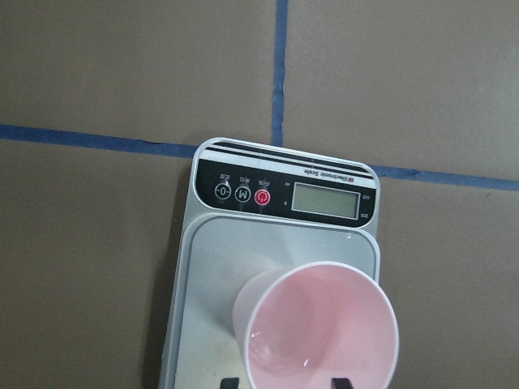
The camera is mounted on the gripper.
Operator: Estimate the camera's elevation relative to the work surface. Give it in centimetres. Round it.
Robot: It's 28cm up.
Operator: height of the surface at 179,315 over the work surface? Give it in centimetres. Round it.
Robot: It's 3cm up.
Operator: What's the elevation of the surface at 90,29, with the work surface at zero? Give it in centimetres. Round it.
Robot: It's 0cm up.
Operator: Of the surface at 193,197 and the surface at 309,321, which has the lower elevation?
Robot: It's the surface at 193,197.
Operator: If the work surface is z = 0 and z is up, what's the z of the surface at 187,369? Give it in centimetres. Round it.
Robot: It's 3cm up.
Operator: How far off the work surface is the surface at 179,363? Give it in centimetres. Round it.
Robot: Its height is 3cm.
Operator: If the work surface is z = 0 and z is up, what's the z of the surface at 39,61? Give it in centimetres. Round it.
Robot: It's 0cm up.
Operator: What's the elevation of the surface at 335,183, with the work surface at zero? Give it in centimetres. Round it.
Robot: Its height is 2cm.
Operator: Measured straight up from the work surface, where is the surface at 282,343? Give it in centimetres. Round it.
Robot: It's 4cm up.
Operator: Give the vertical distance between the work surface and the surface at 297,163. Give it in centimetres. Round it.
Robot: It's 2cm up.
